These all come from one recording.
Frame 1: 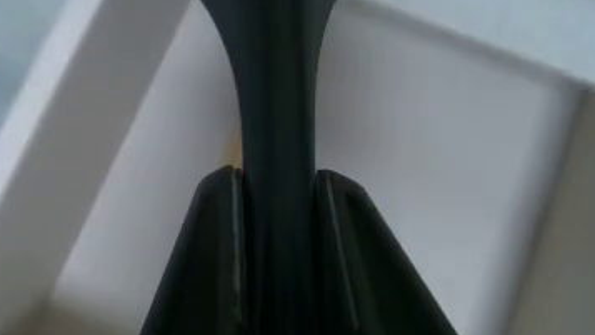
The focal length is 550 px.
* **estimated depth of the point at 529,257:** 18.8 inches
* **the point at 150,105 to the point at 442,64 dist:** 10.6 inches
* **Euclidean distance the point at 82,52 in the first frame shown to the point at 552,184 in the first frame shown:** 15.9 inches
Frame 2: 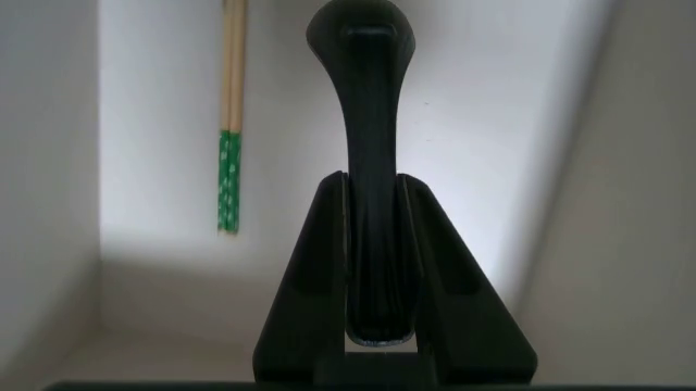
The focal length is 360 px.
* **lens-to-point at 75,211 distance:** 9.2 inches
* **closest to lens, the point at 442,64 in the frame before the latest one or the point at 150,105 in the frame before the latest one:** the point at 150,105 in the frame before the latest one
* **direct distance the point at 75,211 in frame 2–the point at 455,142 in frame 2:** 10.3 inches
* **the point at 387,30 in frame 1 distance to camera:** 20.7 inches
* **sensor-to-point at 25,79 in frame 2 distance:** 7.1 inches
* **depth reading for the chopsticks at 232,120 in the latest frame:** 9.4 inches
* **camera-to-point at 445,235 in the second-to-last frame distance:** 18.9 inches
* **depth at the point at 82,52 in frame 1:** 11.9 inches
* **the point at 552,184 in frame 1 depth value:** 19.6 inches
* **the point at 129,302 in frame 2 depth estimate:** 11.0 inches
